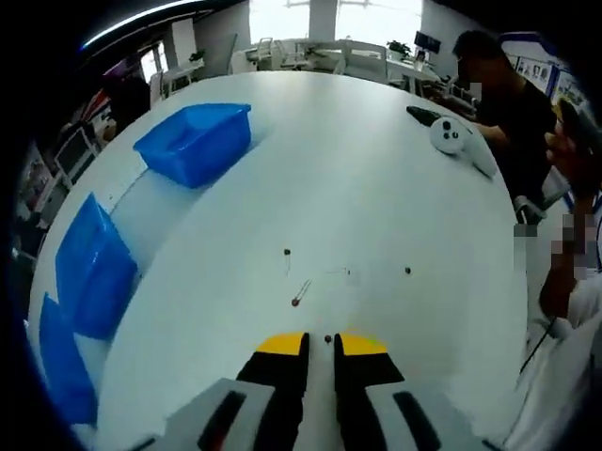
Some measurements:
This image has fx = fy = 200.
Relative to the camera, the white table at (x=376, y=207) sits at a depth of 17.9 cm.
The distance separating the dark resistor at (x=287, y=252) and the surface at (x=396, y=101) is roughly 45.5 cm.
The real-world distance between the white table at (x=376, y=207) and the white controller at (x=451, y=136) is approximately 21.2 cm.
